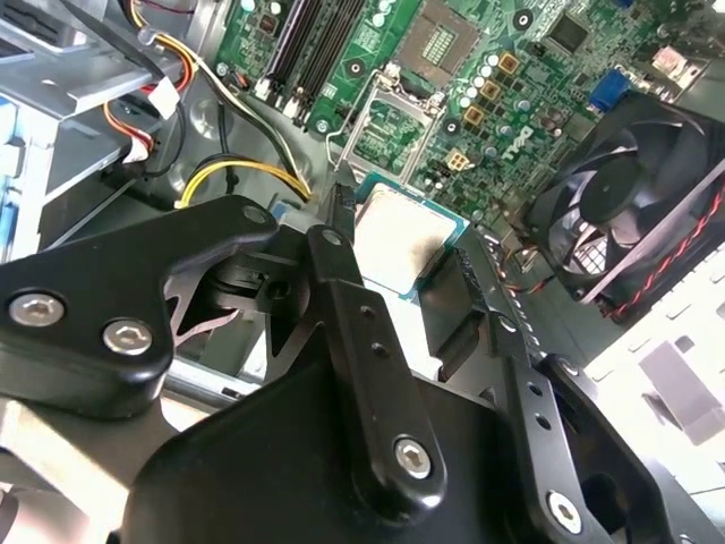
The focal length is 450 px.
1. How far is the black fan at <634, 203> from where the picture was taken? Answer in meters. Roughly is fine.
0.21 m.
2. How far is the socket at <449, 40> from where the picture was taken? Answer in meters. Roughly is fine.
0.28 m.
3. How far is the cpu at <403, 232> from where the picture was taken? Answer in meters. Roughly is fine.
0.15 m.
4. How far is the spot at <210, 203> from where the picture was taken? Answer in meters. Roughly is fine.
0.10 m.
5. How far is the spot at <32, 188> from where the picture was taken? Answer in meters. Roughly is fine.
0.17 m.
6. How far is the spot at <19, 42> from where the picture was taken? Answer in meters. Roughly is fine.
0.19 m.
